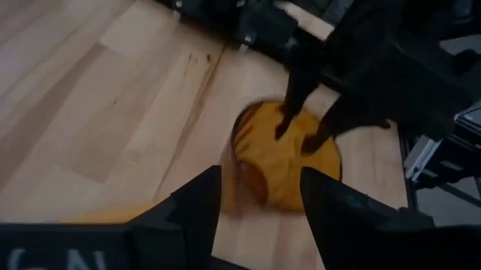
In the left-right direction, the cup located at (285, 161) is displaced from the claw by 0.030 metres right.
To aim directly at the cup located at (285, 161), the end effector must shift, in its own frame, down.
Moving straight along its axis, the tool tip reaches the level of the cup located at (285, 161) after 0.109 metres.
